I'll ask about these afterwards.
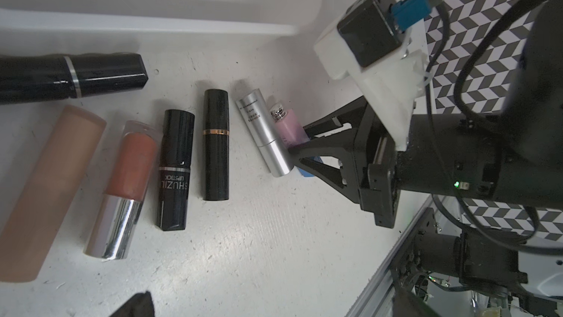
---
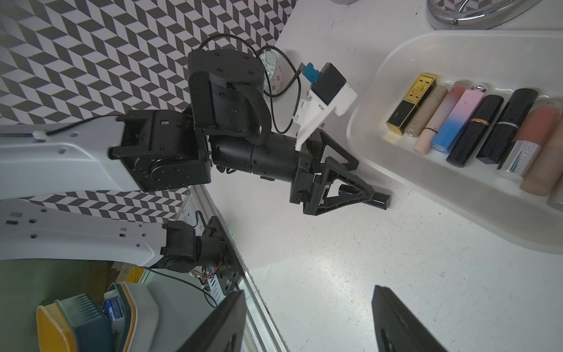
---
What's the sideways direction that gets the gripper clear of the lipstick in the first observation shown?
right
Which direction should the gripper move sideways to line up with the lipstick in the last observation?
right
